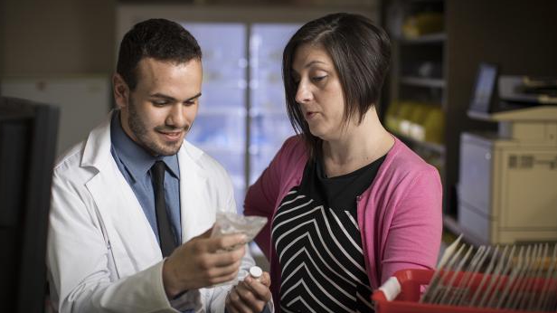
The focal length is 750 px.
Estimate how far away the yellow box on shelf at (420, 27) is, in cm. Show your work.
Edge pixels: (401, 29), (444, 20)
True span ≈ 29.4 cm
Span in pixels = sqrt((444 - 401)^2 + (29 - 20)^2) = 44 px
Depth = focal length * true span / span in pixels = 750 * 29.4 / 44 = 501.1 cm
